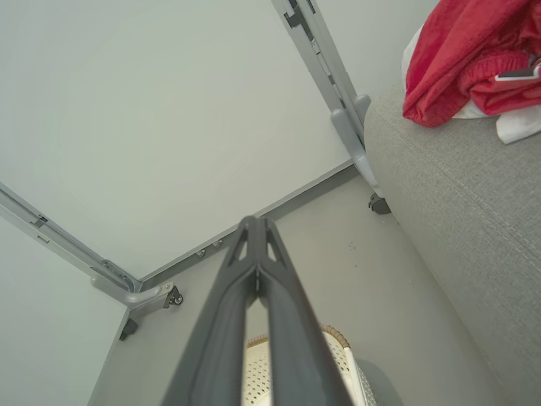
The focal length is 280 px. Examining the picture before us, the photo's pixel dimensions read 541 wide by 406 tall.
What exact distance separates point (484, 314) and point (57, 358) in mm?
941

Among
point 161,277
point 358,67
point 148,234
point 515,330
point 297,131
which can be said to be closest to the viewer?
point 515,330

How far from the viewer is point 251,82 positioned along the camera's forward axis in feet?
2.290

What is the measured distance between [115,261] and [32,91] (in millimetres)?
627

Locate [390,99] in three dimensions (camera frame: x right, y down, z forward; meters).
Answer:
(0.181, -0.157, 0.433)

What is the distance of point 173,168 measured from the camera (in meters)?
0.810

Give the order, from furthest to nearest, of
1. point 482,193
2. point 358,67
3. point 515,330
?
1. point 358,67
2. point 482,193
3. point 515,330

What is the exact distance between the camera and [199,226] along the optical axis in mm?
937

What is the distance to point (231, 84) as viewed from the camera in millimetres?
696

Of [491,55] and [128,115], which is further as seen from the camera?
[128,115]

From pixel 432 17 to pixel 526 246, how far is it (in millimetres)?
223

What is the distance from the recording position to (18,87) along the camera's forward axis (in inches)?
25.18

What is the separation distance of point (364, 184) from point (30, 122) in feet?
3.163

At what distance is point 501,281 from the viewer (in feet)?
0.748

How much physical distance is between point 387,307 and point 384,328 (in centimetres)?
4.2

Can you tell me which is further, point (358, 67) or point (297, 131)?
point (297, 131)

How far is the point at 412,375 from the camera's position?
465 mm

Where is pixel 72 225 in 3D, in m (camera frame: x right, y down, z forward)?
(-0.686, 0.080, 0.895)

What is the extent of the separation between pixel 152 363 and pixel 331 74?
0.972 m

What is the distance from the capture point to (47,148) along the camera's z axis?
73.8 cm

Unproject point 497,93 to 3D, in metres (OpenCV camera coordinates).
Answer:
(0.193, -0.093, 0.245)

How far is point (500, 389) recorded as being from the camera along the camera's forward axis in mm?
396

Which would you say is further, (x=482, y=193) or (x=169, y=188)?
(x=169, y=188)
